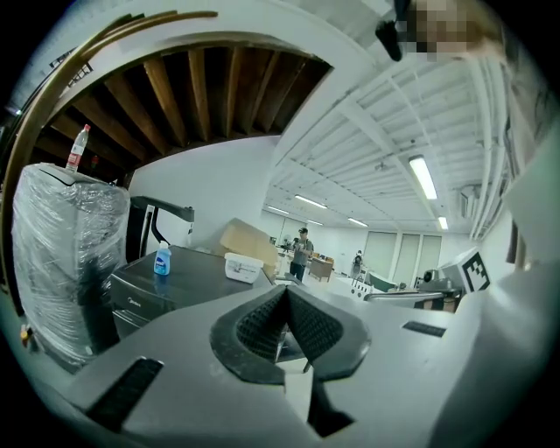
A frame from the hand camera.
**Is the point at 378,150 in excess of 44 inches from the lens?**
Yes.

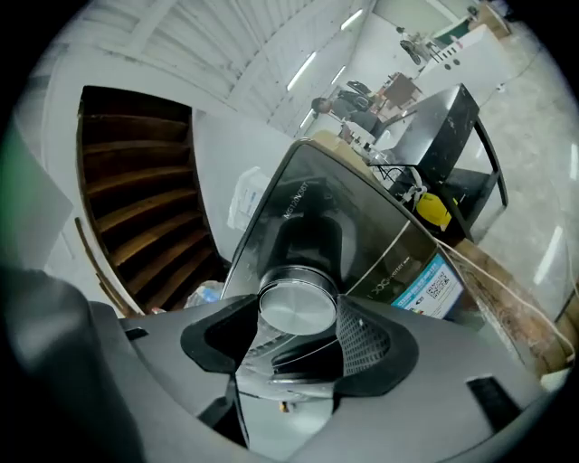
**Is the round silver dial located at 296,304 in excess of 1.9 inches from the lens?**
Yes.

